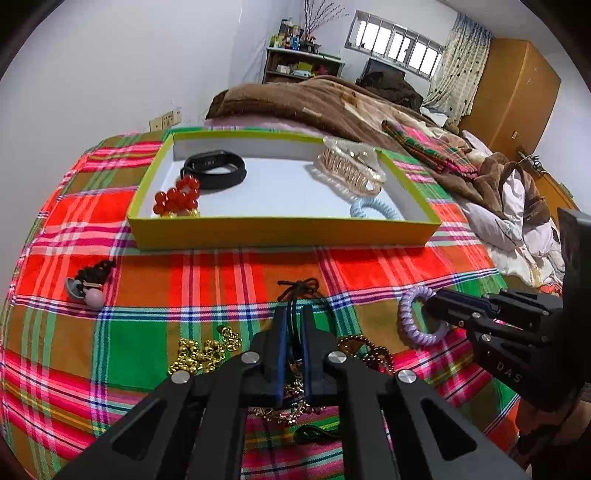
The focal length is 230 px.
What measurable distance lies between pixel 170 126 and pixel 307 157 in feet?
3.543

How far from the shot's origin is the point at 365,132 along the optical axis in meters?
0.527

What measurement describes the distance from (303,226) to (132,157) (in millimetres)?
246

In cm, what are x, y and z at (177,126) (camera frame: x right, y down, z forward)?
(-62.6, -69.8, 98.9)

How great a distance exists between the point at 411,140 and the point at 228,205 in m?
0.662

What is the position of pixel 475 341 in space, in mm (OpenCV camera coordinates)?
(114, 54, 99)

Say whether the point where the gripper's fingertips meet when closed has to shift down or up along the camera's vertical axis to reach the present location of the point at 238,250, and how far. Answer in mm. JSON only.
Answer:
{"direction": "up", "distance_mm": 37}

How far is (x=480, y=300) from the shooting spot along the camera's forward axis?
134 millimetres

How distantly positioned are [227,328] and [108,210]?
16.4 cm

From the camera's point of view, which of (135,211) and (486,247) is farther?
(486,247)

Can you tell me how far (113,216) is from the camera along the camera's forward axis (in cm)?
15.8

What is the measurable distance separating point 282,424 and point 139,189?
0.185 meters

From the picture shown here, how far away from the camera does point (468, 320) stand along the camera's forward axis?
12.0 centimetres

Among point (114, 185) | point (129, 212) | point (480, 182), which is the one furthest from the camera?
point (480, 182)

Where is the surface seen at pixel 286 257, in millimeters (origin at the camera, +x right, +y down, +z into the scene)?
(-4, 3, 169)

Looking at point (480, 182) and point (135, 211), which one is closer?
point (135, 211)

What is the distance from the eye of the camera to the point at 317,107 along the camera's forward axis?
436 millimetres

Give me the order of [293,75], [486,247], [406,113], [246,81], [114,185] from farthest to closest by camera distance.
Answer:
[293,75]
[246,81]
[406,113]
[486,247]
[114,185]

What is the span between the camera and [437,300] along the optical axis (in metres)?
0.153

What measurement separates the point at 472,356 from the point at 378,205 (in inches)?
7.25

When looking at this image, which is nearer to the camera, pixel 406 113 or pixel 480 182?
pixel 480 182

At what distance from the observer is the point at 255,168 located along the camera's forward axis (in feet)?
0.784

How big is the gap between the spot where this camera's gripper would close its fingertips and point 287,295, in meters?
0.021

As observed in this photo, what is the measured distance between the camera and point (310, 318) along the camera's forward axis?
105mm

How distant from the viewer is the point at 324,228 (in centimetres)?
16.4

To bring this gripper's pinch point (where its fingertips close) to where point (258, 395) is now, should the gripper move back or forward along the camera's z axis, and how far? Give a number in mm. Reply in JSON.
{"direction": "back", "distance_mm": 69}

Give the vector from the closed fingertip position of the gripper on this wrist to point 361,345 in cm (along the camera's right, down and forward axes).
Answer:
(4.4, 2.3, 0.0)
